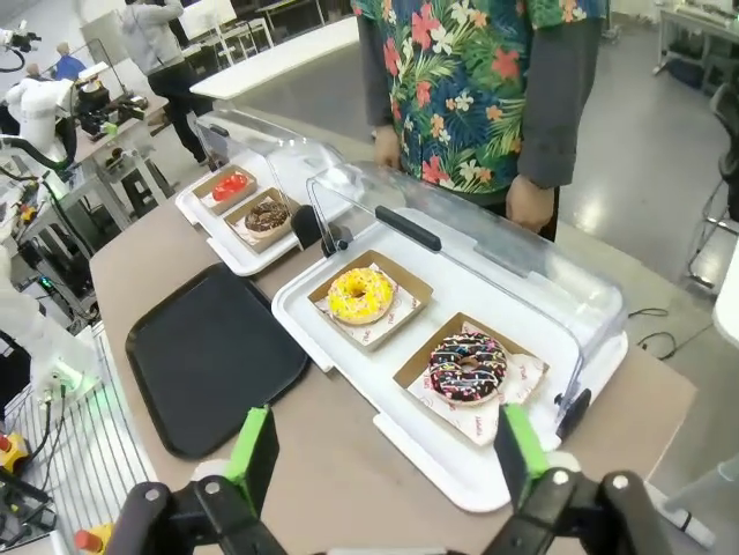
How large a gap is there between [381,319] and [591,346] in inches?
11.57

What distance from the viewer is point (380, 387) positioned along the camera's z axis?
19.93 inches

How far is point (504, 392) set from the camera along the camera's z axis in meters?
0.43

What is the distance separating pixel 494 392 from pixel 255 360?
0.34m

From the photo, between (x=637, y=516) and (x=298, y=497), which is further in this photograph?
(x=298, y=497)

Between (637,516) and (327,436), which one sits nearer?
(637,516)

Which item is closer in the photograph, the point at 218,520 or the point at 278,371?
the point at 218,520

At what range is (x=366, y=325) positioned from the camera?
557 mm

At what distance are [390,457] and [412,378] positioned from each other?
9.7 centimetres

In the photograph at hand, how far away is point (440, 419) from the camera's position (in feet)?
1.49

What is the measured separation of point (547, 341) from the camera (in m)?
0.47

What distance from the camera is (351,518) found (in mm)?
429

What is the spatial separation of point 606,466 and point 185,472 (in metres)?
0.52

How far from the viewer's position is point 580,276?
0.33 m

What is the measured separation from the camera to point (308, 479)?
47.9 centimetres

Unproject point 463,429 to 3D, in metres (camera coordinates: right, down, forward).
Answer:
(0.107, 0.147, 0.422)

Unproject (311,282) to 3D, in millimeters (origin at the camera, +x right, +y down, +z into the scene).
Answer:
(-79, -12, 636)
